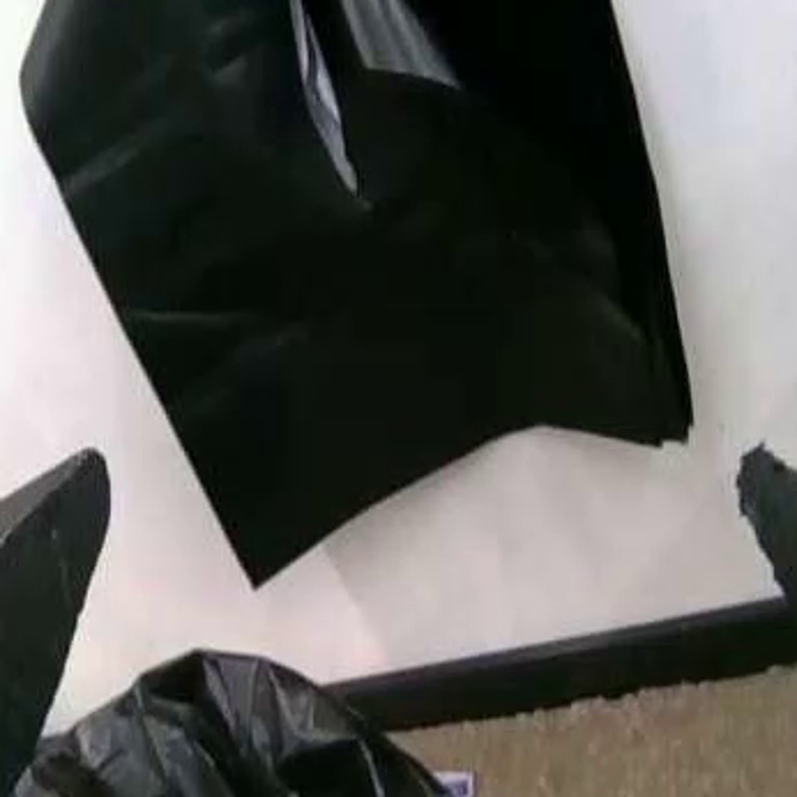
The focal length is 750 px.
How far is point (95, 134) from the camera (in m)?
0.392
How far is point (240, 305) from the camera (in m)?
0.437
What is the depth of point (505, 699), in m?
0.636
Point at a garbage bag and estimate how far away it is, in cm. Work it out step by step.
Position in the image: (450, 259)
Endpoints: (98, 266), (630, 86)
Apparent size = √((630 − 98)² + (266 − 86)²) = 562 px
Actual size ≈ 28.3 cm
Depth = focal length × actual size / apparent size = 750 × 28.3 / 562 = 37.8 cm
